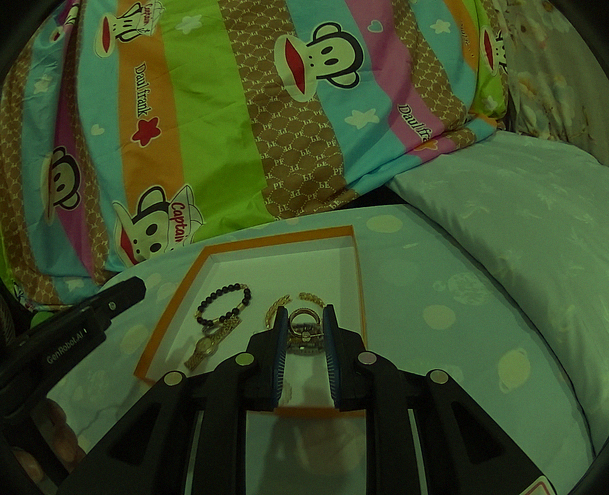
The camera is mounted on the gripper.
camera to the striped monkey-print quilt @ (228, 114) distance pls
365 mm
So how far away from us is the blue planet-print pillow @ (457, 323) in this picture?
170 mm
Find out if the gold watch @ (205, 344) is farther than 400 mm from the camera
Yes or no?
no
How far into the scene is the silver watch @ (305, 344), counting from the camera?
185 mm
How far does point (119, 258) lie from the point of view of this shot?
387 mm
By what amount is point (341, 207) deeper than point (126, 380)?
198 mm
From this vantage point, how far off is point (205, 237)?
376 mm
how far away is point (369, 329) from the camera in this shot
193 mm
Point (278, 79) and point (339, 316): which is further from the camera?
point (278, 79)
